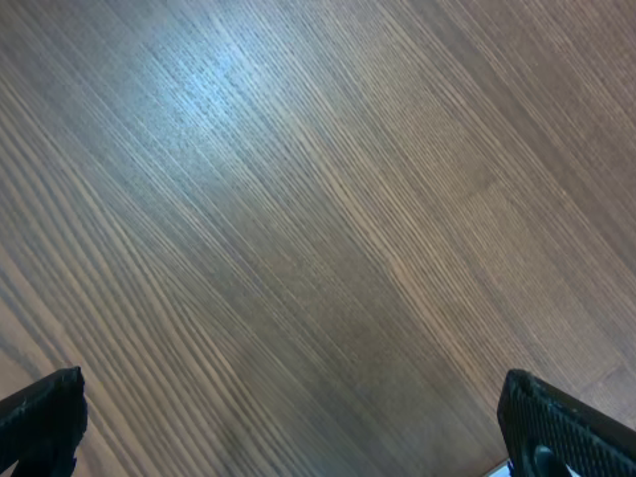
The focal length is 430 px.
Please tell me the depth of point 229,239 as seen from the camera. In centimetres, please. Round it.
28 cm
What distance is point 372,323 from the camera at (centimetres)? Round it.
30 cm
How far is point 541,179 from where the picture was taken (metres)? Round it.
0.31 m
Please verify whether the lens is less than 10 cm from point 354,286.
no
